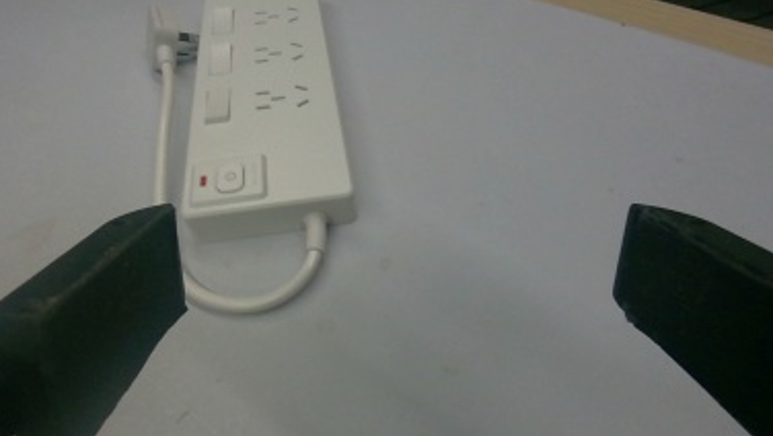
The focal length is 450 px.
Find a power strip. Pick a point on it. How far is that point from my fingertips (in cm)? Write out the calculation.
Where the fingertips would meet: pixel (390, 216), depth ~ 11.2 cm
Power strip: pixel (266, 173), depth ~ 23.0 cm
Forward = object depth - fingertip depth = 23.0 - 11.2 = 11.8 cm
Right of the fingertips ~ -5.4 cm
Down from the fingertips ~ -1.5 cm
Total distance = sqrt(forward**2 + right**2 + down**2) = sqrt(11.8**2 + (-5.4)**2 + (-1.5)**2) = 13.1 cm
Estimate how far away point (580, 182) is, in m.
0.25
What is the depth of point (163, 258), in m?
0.08
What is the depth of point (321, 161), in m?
0.23
